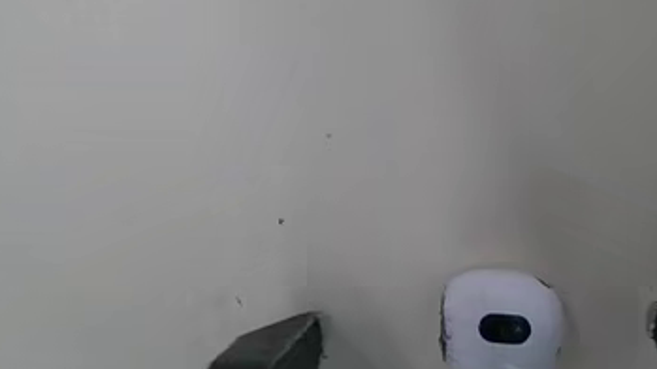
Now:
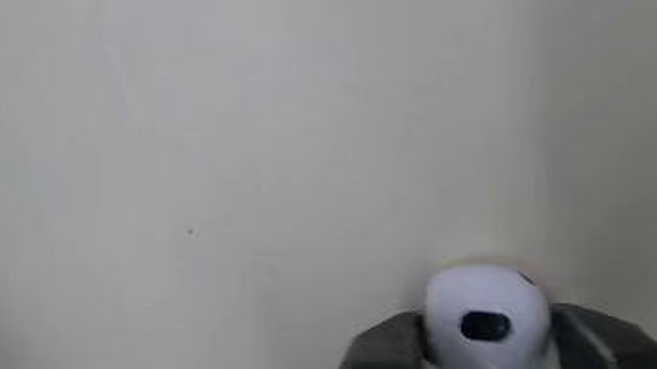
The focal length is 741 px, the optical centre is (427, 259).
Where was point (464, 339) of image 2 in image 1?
moved
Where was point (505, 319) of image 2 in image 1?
moved
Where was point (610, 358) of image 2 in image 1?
on the gripper
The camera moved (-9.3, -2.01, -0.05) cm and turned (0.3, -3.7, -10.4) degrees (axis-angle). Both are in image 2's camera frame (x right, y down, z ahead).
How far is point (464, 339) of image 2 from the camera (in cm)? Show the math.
Same point in image 1: it moved, so can't triangulate
Depth ≈ 9.4 cm
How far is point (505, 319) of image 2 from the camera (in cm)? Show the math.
Same point in image 1: it moved, so can't triangulate
Depth ≈ 9.5 cm
